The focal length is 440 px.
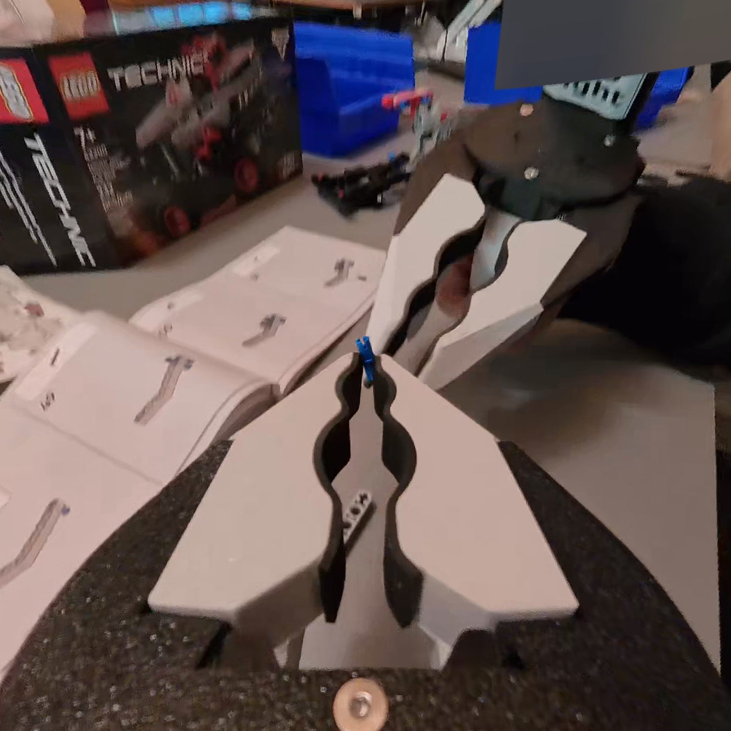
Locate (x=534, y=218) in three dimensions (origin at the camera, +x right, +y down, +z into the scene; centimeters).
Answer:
(7.4, -6.4, 20.2)

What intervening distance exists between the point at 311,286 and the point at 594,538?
0.980 feet

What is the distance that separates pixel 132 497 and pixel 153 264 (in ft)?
0.76

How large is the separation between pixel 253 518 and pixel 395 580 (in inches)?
1.07

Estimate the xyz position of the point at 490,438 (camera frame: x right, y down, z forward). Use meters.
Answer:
(0.028, 0.017, 0.098)

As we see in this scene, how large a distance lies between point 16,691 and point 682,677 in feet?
0.28

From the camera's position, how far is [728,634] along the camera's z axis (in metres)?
0.21

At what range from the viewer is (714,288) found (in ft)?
0.85

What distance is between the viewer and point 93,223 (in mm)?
331

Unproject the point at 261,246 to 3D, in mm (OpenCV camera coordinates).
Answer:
(-90, -101, 392)

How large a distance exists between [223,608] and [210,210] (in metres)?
0.42

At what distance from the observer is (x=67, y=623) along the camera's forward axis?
5.9cm

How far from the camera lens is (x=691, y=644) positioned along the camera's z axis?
2.24 inches

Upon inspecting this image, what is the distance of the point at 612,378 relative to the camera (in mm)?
279

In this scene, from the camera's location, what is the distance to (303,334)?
29.4 cm

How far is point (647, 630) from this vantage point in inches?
2.31

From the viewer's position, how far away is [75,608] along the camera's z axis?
6.1cm

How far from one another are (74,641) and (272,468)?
0.04m
